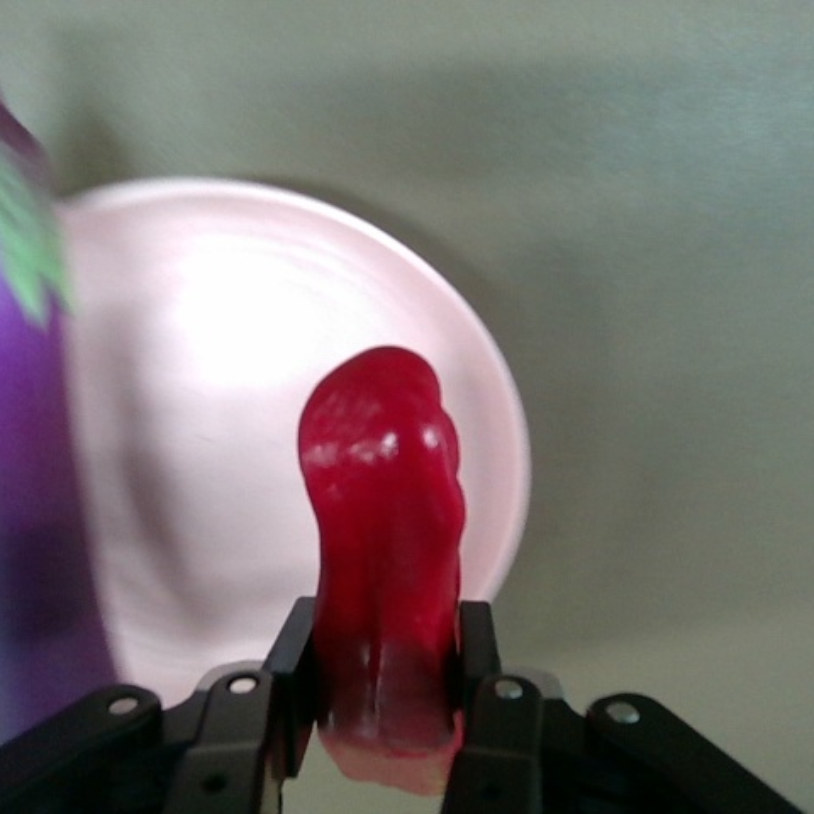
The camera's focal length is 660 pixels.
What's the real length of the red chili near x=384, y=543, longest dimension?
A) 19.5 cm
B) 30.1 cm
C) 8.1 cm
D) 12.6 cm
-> C) 8.1 cm
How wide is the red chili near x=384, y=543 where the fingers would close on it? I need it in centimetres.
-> 2.7 cm
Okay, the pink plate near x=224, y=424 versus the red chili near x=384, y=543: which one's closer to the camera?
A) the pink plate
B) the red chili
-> B) the red chili
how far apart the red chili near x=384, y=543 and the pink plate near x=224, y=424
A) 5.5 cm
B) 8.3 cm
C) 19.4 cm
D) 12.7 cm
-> D) 12.7 cm
